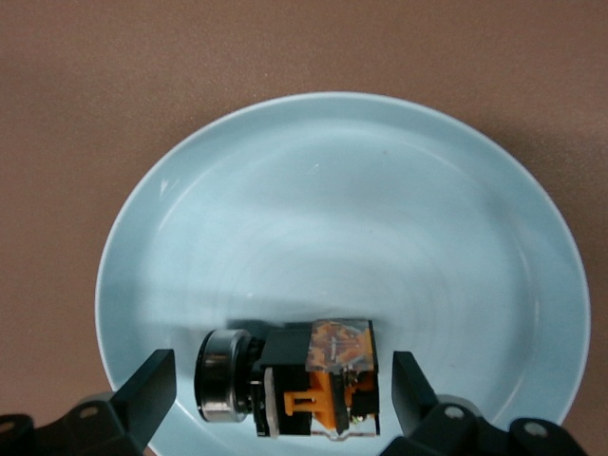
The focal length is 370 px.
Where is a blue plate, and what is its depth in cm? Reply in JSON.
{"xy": [311, 206], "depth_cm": 14.4}
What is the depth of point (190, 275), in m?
0.153
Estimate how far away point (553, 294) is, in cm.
13.5
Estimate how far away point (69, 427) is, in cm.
9.8
